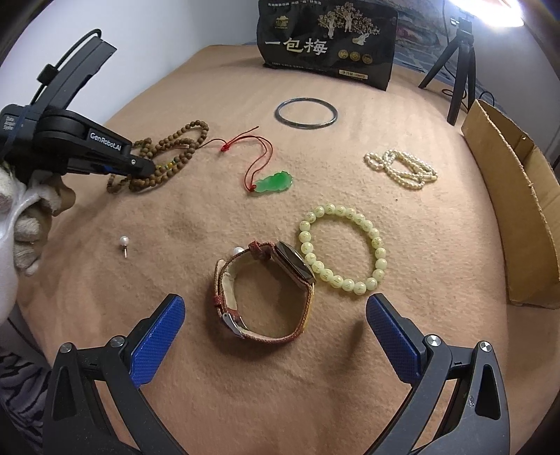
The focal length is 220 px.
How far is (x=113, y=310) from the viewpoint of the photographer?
12.8cm

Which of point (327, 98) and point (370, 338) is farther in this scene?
point (327, 98)

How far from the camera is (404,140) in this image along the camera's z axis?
0.188 m

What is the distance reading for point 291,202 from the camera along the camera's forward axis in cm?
15.8

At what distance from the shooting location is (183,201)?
0.169 metres

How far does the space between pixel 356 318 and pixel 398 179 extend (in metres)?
0.121

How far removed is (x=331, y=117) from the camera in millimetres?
211

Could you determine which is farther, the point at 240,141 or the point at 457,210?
the point at 240,141

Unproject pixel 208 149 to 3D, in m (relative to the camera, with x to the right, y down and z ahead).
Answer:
(-0.068, -0.084, 0.198)

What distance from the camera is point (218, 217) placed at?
15.8 cm

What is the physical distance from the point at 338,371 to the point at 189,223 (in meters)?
0.146

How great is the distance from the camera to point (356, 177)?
0.541ft

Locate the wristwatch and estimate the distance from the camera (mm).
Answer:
(266,294), 128 mm

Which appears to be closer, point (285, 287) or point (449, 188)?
point (285, 287)

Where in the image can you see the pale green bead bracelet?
(343, 249)

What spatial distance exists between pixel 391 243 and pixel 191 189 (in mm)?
164

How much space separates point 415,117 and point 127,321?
383 mm

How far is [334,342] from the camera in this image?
110 mm

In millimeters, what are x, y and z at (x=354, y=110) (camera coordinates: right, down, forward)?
(95, -147, 218)
